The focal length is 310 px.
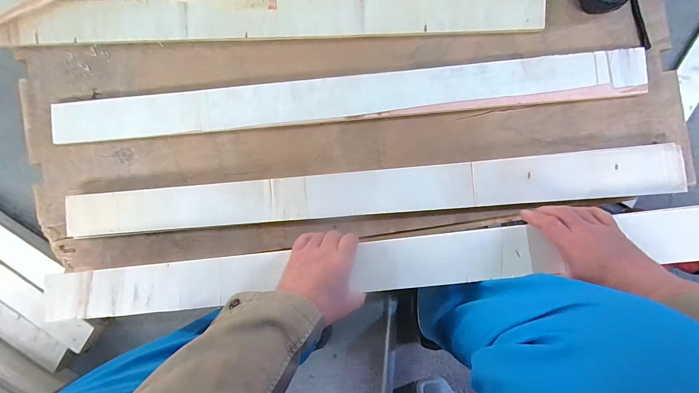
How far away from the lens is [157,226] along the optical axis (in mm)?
528

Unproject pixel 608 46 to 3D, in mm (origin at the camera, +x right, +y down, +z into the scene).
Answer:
(407, -236, 482)

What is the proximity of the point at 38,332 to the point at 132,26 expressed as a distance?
0.733m

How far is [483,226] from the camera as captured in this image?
20.91 inches

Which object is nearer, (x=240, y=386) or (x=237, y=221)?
(x=240, y=386)

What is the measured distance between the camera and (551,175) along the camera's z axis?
471 mm

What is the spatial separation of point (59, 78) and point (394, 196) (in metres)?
0.656

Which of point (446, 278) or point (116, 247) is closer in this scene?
point (446, 278)

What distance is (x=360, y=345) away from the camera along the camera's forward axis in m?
0.711

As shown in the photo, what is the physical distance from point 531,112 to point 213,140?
21.28 inches

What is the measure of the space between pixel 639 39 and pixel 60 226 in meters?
1.036

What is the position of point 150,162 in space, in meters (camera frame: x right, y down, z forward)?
(-0.359, -0.062, 0.552)

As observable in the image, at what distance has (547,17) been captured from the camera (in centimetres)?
49.3

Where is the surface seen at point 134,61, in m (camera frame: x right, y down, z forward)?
(-0.396, -0.250, 0.566)

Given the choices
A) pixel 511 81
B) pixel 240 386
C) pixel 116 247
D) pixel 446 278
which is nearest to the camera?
pixel 240 386

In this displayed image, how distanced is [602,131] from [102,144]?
0.861 metres

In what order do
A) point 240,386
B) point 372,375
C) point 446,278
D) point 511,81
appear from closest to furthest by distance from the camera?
point 240,386 → point 446,278 → point 511,81 → point 372,375

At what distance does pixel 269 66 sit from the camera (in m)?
0.543

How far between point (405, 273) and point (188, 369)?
28.0cm

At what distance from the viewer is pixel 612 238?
37.1 centimetres

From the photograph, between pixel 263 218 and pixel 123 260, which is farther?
pixel 123 260

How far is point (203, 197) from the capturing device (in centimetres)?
52.3

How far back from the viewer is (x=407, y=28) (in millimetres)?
507
